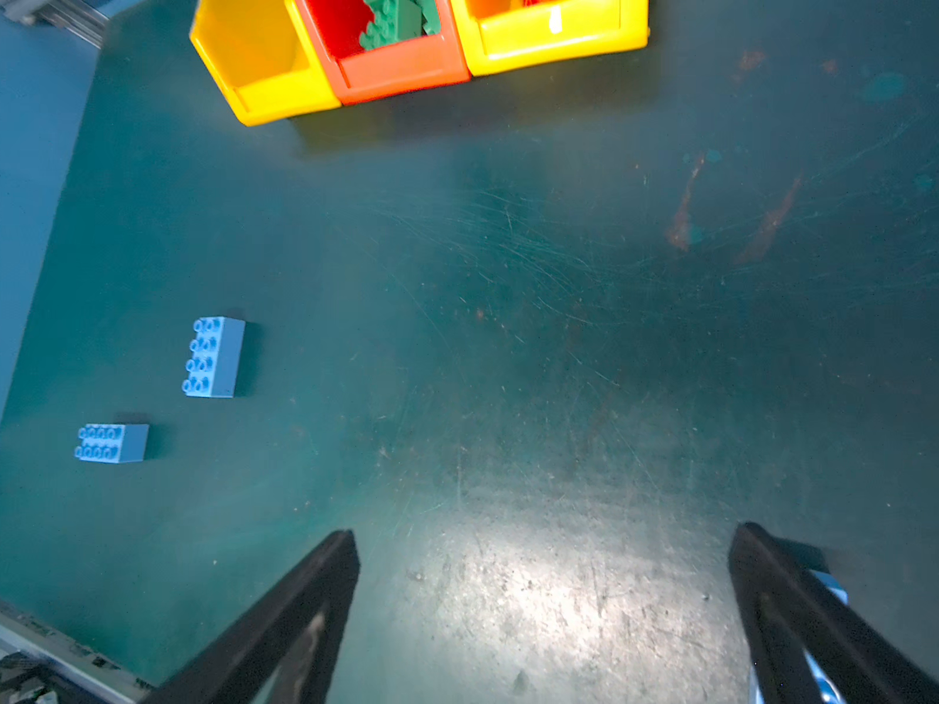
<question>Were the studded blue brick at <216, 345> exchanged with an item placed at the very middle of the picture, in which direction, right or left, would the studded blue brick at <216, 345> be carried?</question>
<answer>Right.</answer>
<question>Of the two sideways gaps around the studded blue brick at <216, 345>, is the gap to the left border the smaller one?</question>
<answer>Yes.</answer>
